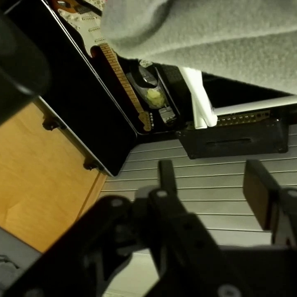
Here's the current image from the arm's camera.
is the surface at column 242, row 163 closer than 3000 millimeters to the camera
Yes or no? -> Yes
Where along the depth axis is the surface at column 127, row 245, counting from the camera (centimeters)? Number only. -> 11.8
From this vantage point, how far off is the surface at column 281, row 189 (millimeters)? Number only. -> 131
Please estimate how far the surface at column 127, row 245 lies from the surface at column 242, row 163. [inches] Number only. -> 53.9
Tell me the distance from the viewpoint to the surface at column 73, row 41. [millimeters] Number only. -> 1627
